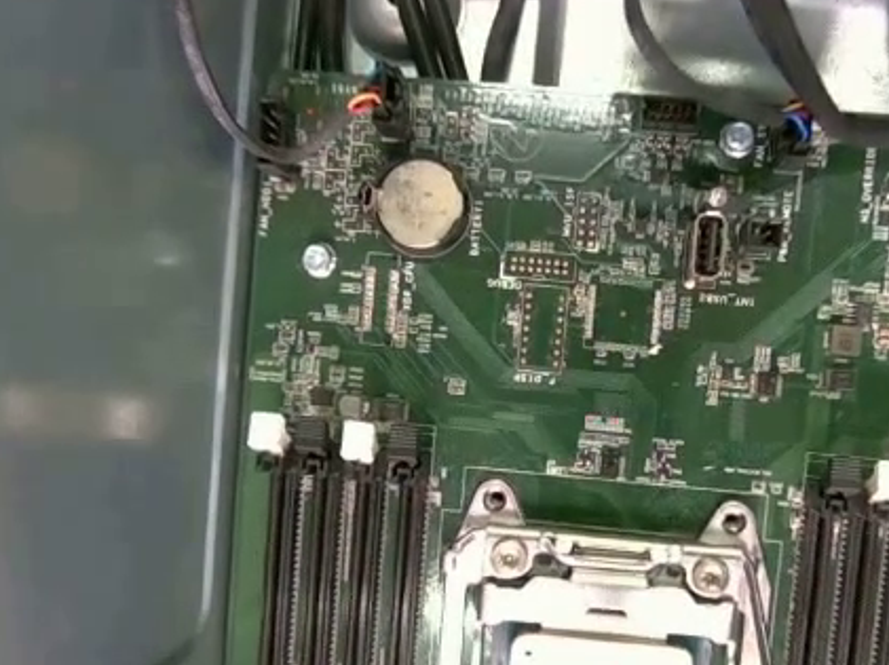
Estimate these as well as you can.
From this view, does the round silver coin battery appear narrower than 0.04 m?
Yes

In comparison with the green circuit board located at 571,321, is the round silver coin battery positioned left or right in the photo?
Left

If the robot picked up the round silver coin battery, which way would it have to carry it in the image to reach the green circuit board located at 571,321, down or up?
Down

